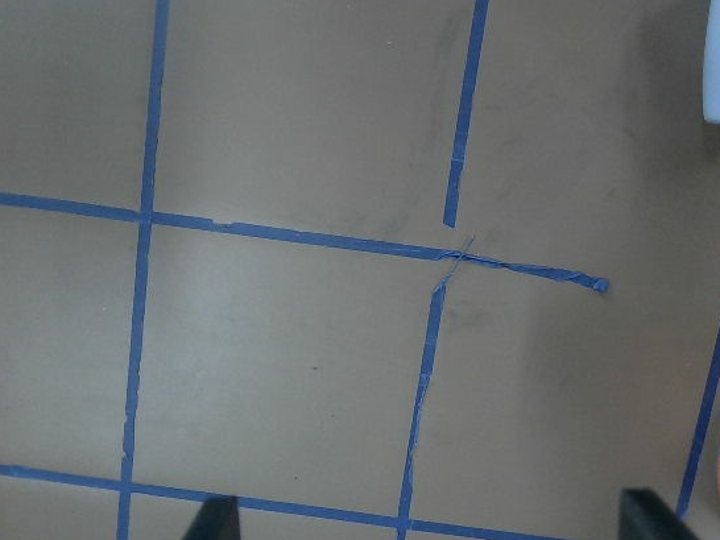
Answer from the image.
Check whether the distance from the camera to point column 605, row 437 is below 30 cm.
No
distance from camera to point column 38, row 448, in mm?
Maybe 540 mm.
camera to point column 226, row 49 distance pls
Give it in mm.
Approximately 485 mm.
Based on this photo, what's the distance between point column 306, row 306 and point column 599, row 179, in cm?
Straight line: 25.8 cm.
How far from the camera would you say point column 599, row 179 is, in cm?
48.5 cm or so.
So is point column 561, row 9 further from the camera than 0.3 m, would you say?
Yes
